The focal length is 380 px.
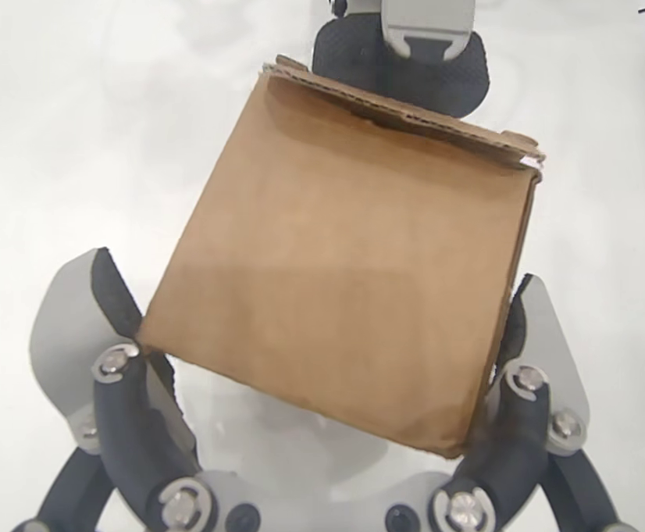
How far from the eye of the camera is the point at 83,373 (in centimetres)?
8.1

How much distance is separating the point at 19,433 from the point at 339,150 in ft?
0.572

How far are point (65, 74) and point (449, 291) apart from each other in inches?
9.21

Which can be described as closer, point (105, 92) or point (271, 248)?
point (271, 248)

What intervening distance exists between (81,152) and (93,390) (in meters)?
0.159

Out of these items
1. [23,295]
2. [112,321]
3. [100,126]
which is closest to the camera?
[112,321]

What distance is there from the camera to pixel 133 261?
0.175 metres

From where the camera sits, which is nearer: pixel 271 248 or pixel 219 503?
pixel 219 503

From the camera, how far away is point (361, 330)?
3.51 inches

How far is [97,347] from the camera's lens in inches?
3.26

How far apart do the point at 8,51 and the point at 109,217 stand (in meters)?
0.128

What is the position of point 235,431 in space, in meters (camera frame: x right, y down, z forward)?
(-0.036, 0.069, 0.157)

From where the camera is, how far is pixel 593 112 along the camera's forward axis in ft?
0.693

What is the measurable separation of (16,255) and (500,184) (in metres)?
0.207

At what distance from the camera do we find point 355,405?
3.41 inches

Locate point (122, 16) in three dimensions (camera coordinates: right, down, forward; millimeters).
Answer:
(-119, -147, 213)

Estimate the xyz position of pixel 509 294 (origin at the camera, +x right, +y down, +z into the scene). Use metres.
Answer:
(0.049, 0.008, 0.096)

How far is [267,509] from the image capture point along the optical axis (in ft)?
0.203

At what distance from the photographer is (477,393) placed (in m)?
0.087

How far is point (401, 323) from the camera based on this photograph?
0.296ft

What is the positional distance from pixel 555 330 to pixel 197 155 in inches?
6.83

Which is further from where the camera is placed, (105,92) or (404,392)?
(105,92)

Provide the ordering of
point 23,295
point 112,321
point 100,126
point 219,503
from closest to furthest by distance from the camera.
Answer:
point 219,503 → point 112,321 → point 23,295 → point 100,126
